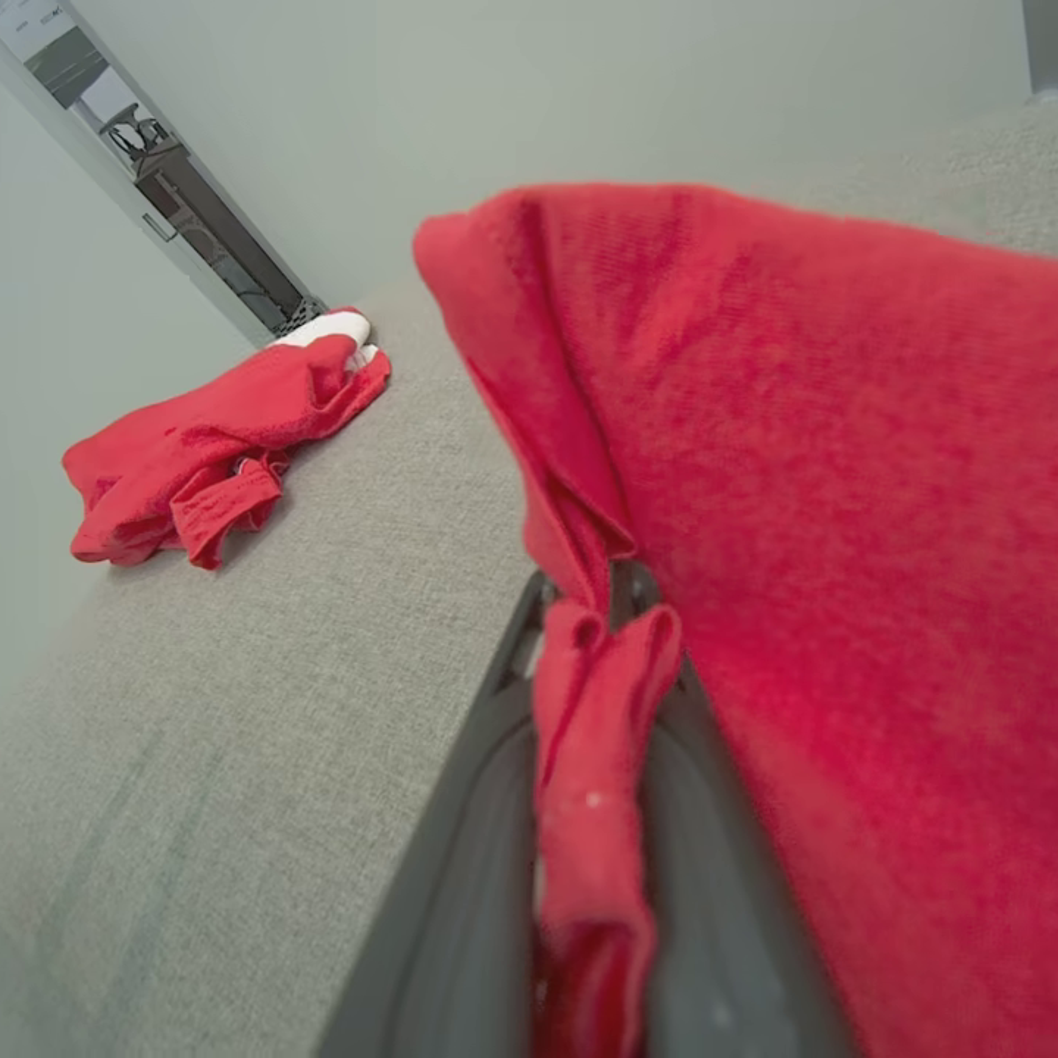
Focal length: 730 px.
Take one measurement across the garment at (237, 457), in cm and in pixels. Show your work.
Physical span ≈ 19.1 cm
Edge pixels: (74, 540), (384, 384)
Span in pixels = √((384 - 74)² + (540 - 384)²) = 347 px
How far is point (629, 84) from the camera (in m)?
0.65
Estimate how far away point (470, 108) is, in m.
0.74
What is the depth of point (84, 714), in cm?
33.7
